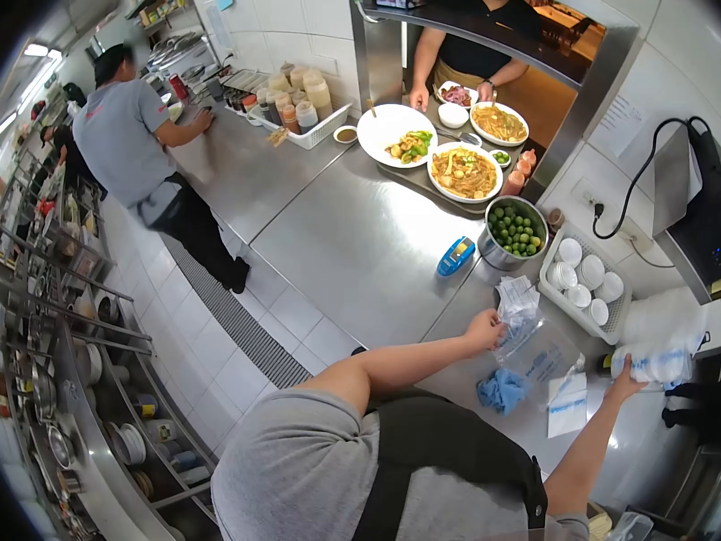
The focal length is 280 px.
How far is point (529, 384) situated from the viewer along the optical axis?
0.499 metres

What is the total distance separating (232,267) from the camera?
5.098ft

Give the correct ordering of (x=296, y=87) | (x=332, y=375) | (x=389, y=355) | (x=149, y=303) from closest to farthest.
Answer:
(x=332, y=375)
(x=389, y=355)
(x=296, y=87)
(x=149, y=303)

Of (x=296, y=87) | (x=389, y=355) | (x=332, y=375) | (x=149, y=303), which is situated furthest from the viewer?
(x=149, y=303)

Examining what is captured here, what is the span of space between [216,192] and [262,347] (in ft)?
3.256

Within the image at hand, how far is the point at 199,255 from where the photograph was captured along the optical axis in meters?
1.520

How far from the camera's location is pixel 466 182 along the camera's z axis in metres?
0.739

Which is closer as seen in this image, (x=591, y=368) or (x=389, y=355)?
(x=389, y=355)

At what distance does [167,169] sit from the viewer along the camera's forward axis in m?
0.808

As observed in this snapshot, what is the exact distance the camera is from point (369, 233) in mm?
795

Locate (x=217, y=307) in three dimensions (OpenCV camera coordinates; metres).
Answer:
(-0.964, 0.242, 1.678)

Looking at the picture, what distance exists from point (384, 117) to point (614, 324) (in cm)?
96.5

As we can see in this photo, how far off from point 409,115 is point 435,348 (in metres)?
0.763

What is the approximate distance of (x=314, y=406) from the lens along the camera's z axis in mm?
253

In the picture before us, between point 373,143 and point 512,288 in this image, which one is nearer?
point 512,288

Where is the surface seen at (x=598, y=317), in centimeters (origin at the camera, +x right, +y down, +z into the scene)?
(63.1, 12.1, 52.7)

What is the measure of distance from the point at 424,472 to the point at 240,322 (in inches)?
65.49

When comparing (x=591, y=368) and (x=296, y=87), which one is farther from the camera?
(x=296, y=87)

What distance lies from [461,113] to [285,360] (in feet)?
4.996

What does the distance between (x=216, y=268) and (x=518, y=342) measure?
1653 mm

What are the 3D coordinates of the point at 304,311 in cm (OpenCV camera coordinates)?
(-31.6, 23.1, 153.2)

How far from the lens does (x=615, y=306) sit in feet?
1.802

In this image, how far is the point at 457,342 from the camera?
1.608 feet
